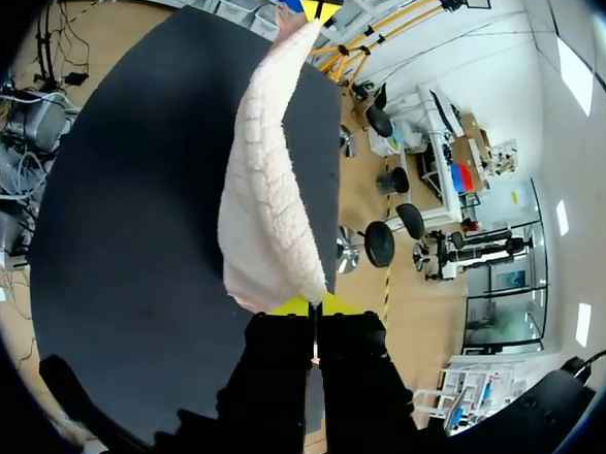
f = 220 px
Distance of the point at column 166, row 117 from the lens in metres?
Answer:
~0.34 meters
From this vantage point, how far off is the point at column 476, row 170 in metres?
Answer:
~1.81 meters
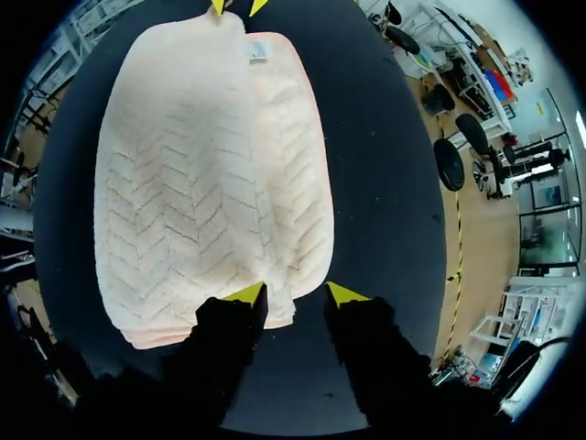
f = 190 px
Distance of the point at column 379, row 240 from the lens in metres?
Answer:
~0.19 meters
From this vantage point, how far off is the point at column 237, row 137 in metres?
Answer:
~0.16 meters
